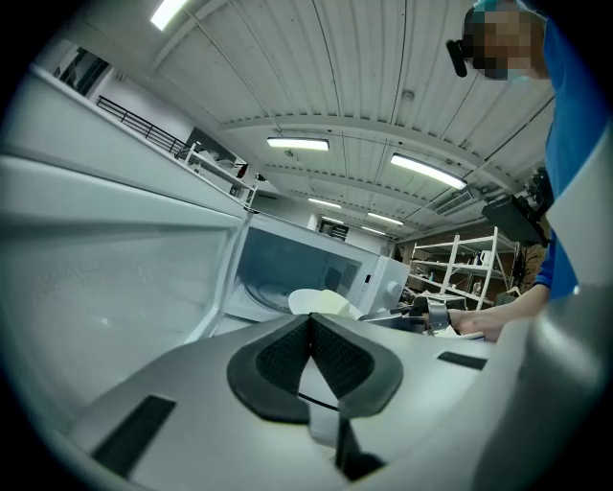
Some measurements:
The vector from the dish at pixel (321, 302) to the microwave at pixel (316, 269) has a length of 34 centimeters.
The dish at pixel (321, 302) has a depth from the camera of 24 centimeters.
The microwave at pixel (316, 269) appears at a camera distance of 58 centimeters.
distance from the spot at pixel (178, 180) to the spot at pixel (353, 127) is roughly 238 centimeters
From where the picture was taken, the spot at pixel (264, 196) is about 469 centimeters away.
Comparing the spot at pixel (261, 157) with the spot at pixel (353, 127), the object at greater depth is the spot at pixel (261, 157).
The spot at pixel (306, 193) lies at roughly 462 centimeters from the camera.
